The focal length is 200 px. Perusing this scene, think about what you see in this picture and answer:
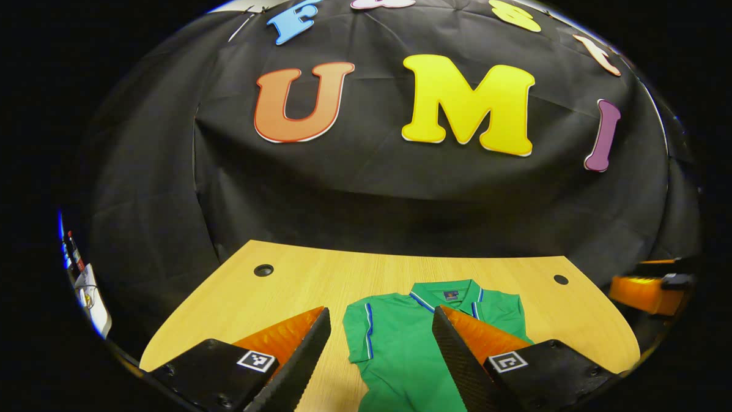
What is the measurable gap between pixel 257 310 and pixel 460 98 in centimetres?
69.7

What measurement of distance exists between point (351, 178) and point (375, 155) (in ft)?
0.278

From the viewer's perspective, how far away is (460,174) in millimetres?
437

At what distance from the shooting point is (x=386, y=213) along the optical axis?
49.9 cm

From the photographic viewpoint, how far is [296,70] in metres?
0.396

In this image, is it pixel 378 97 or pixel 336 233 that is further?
pixel 336 233

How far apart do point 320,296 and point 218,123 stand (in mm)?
641

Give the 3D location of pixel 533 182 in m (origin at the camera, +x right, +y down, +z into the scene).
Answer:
(0.470, -0.080, 0.398)

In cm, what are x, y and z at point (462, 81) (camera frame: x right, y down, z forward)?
(23.3, -35.6, 34.8)

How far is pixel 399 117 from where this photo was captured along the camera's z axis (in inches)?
16.54

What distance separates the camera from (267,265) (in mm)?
444

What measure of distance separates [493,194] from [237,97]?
0.818m

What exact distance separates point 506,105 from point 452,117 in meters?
0.171

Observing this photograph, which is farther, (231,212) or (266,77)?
(231,212)

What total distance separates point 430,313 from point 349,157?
1.407 ft

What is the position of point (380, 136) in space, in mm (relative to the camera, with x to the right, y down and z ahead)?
(32, -187, 440)

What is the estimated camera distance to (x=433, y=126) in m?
0.409

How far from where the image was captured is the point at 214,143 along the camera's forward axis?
0.464 meters

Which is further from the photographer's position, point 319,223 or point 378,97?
point 319,223

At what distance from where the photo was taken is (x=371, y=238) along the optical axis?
20.84 inches

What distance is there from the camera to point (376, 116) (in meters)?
0.426
